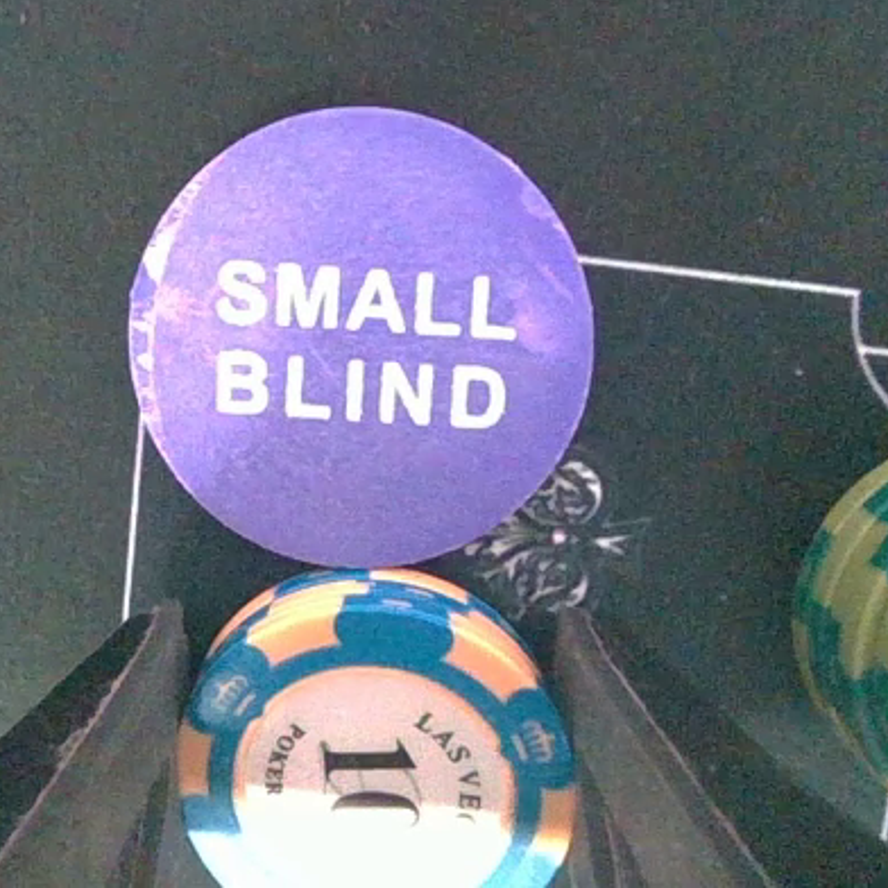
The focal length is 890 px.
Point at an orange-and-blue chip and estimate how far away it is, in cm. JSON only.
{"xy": [381, 730], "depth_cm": 8.5}
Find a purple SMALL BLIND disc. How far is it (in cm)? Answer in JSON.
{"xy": [361, 336], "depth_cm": 8.9}
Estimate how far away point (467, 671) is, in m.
0.083
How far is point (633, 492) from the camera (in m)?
0.093
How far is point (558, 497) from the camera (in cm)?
9.3
